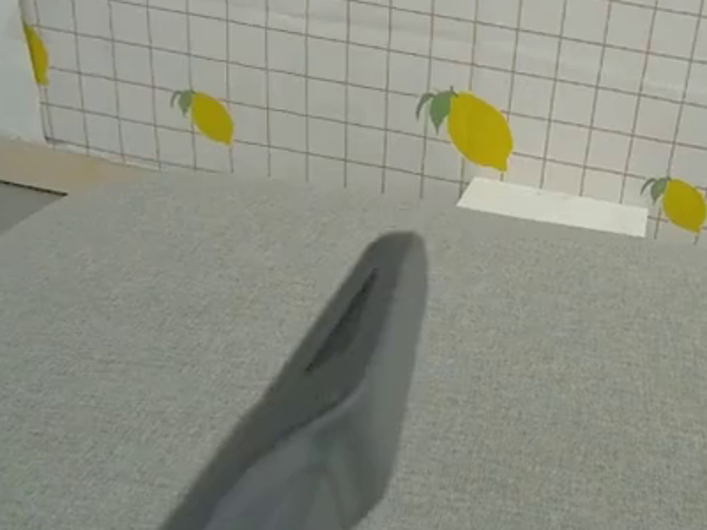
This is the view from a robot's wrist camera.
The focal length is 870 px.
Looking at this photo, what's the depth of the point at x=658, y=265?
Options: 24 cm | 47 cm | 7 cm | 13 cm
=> 47 cm
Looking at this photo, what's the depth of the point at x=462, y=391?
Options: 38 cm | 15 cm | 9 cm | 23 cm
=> 38 cm
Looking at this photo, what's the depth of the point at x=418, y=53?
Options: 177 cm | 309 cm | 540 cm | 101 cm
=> 101 cm
